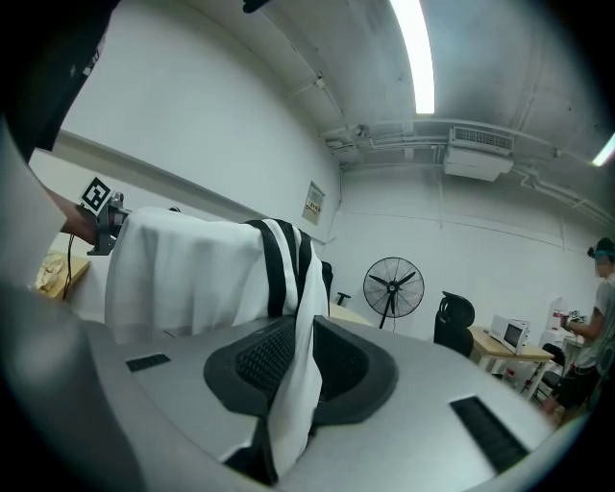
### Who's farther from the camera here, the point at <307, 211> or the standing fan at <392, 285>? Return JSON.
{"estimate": "point at <307, 211>"}

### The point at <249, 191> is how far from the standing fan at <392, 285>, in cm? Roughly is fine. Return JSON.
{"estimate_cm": 193}

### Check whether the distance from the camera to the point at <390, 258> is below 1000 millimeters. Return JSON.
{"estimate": false}

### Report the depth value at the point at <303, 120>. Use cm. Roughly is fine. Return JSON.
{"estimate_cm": 162}

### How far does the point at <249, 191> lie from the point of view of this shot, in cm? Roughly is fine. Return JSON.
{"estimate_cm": 125}

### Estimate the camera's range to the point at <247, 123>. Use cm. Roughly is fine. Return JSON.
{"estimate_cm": 107}

